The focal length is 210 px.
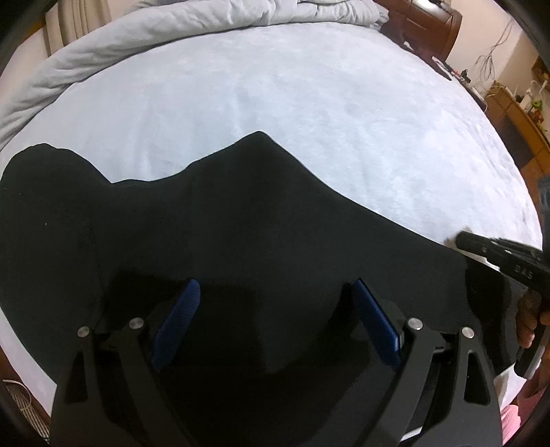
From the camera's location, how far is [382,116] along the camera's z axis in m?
0.268

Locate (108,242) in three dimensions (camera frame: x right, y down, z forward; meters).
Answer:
(-0.109, 0.010, 0.105)

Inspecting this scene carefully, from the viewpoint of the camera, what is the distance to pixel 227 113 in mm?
213

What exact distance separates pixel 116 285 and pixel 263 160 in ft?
0.418

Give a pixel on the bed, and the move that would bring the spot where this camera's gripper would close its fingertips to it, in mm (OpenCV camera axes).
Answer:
[309, 113], offset (41, -175, 104)

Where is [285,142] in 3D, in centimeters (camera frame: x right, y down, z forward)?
(0.8, -8.6, 20.3)

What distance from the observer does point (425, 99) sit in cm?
36.1

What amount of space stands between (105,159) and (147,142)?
2.10 inches

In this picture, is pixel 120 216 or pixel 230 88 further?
pixel 230 88

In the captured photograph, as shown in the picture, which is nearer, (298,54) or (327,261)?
(327,261)

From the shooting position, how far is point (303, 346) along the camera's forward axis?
0.107m

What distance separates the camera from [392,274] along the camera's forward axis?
13.4cm

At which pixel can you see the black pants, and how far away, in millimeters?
(240,224), 125 millimeters

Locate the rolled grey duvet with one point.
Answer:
(171, 31)

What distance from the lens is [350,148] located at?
0.218 meters

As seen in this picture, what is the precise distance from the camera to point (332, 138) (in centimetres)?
22.0

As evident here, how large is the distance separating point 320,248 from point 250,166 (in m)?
0.071

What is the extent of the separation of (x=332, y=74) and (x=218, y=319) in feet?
1.373

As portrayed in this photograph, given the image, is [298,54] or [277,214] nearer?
[277,214]

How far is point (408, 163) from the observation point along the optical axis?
8.95 inches
